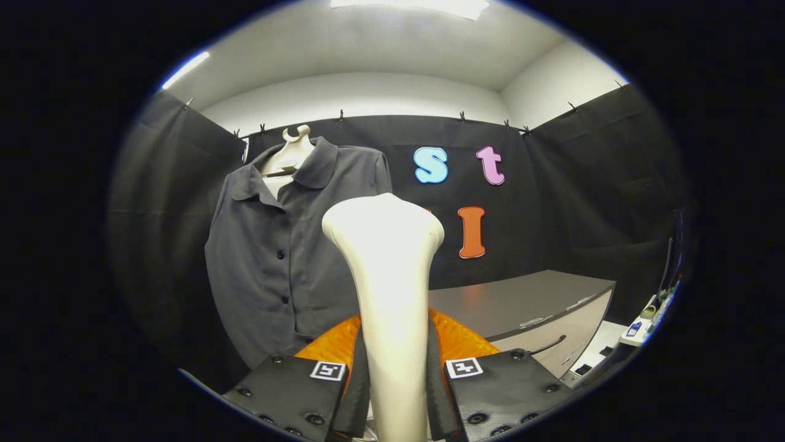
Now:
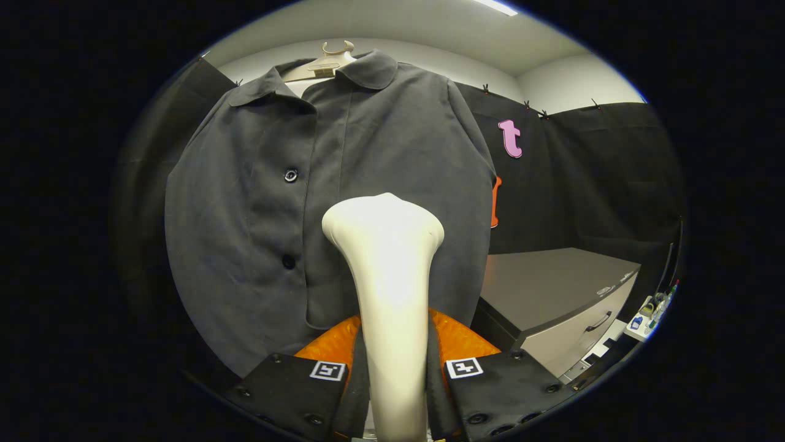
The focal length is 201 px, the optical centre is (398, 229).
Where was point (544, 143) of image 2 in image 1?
[528, 162]
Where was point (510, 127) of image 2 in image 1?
[489, 154]
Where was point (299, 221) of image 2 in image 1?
[287, 280]
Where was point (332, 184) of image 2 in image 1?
[302, 259]
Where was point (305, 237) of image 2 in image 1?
[291, 288]
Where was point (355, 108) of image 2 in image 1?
[309, 206]
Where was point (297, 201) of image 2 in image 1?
[285, 269]
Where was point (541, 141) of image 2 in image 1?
[525, 160]
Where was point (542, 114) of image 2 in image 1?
[524, 130]
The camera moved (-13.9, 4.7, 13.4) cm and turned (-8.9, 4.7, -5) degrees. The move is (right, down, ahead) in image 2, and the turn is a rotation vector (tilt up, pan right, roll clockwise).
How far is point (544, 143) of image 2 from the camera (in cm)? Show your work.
In image 1: (528, 162)
Lens distortion: too large to triangulate
Depth ≈ 103.1 cm
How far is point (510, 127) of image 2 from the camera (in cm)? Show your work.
In image 1: (489, 154)
Lens distortion: too large to triangulate
Depth ≈ 97.0 cm
